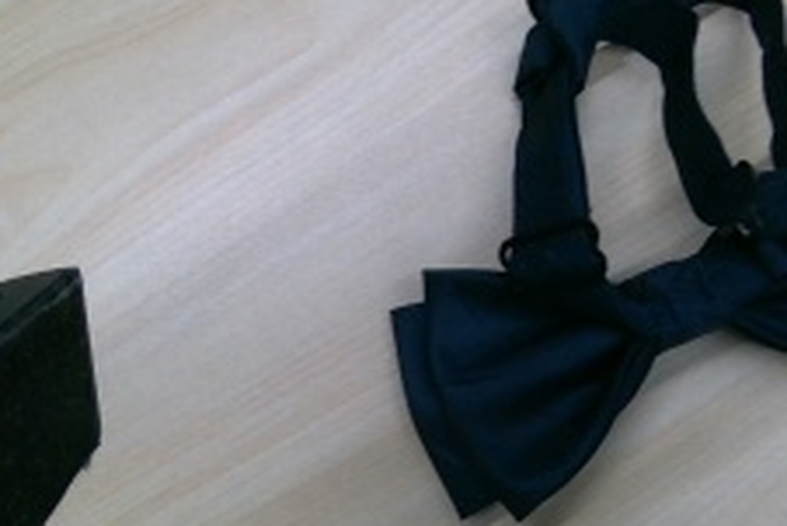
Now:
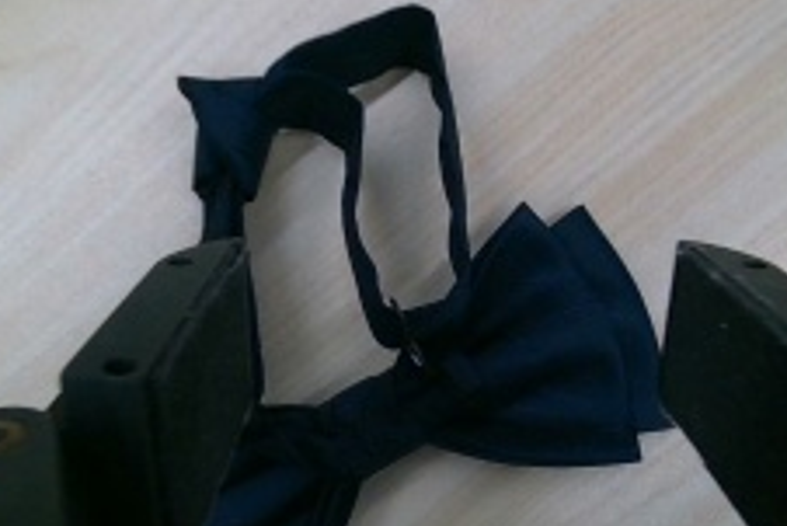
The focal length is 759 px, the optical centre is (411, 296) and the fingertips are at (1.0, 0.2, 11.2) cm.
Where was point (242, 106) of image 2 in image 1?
[585, 7]
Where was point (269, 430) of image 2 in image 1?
[585, 284]
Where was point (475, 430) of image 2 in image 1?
[781, 315]
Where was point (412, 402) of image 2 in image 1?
[725, 278]
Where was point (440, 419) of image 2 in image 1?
[749, 299]
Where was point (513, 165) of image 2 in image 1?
out of view
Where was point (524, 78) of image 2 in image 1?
out of view
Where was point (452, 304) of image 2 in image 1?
[766, 198]
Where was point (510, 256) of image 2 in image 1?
out of view
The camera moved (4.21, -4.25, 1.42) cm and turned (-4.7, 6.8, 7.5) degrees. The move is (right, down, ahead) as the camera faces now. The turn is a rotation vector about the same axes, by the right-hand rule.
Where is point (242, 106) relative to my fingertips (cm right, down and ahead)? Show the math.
In image 1: (585, 7)
Lens distortion: small
With the camera's turn undone = (585, 7) rotated by (4.7, -6.8, -7.5) degrees = (453, -76)
Parallax in x = 453 − 242 = 211 px
Pixels from centre = 453 − 411 = 42 px
Depth = (focal length × move right − pixels from centre × move ahead) ÷ parallax = (759 × 4.21 − 42 × 1.42) ÷ 211 = (3195.39 − 59.64) ÷ 211 = 3135.75 ÷ 211 = 14.9 cm
Right of the camera = (x − centre x) × depth ÷ focal length = (242 − 411) × 14.9 ÷ 759 = -3.3 cm
Down from the camera = (y − centre y) × depth ÷ focal length = (106 − 296) × 14.9 ÷ 759 = -3.7 cm
Offset = (right, down, depth) − fingertips = (-3.3, -3.7, 14.9) − (1.0, 0.2, 11.2) = (-4.3, -3.9, 3.7) cm
Between the fingers? no
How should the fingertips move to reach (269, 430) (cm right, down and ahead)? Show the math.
In image 1: (585, 284)
Lens distortion: small
With the camera's turn undone = (585, 284) rotated by (4.7, -6.8, -7.5) degrees = (486, 206)
Parallax in y = 206 − 430 = -224 px
Pixels from centre = 206 − 296 = -90 px
Depth = (focal length × move down − pixels from centre × move ahead) ÷ parallax = (759 × (-4.25) − (-90) × 1.42) ÷ (-224) = (-3225.75 − (-127.8)) ÷ (-224) = -3097.95 ÷ (-224) = 13.8 cm
Right of the camera = (x − centre x) × depth ÷ focal length = (269 − 411) × 13.8 ÷ 759 = -2.6 cm
Down from the camera = (y − centre y) × depth ÷ focal length = (430 − 296) × 13.8 ÷ 759 = 2.4 cm
Offset = (right, down, depth) − fingertips = (-2.6, 2.4, 13.8) − (1.0, 0.2, 11.2) = (-3.6, 2.2, 2.6) cm
Between the fingers? no
